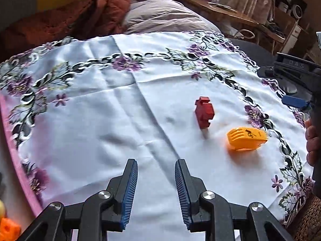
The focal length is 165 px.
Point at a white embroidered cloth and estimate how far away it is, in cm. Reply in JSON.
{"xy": [117, 104], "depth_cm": 25.0}
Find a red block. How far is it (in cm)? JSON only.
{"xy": [204, 112], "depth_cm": 23.8}
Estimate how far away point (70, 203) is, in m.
0.149
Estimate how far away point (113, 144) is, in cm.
20.7
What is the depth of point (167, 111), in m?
0.258
